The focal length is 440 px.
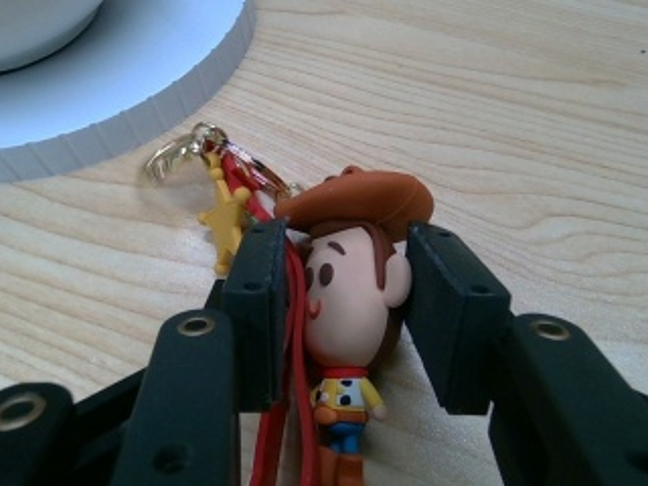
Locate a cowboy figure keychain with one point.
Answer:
(349, 294)

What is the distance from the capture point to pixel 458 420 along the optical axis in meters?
0.107

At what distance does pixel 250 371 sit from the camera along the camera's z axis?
7.4cm

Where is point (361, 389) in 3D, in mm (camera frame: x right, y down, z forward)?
(7, 28, 84)

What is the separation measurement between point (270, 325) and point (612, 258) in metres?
0.109

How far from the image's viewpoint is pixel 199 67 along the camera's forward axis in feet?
0.507

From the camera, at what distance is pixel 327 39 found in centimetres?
18.2

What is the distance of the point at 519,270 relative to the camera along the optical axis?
0.418 ft

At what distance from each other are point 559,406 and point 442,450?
0.058m

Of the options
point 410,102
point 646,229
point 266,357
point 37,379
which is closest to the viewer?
point 266,357

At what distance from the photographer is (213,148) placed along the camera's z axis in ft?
0.409

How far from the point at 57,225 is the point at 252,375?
99 millimetres

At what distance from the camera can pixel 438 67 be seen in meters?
0.172

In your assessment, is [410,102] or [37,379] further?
[410,102]

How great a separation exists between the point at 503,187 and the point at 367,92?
0.061 m

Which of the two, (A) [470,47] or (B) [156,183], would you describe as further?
(A) [470,47]

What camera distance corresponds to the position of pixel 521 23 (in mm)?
186

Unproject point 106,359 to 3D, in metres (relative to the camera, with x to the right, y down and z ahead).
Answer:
(-0.058, 0.031, 0.115)
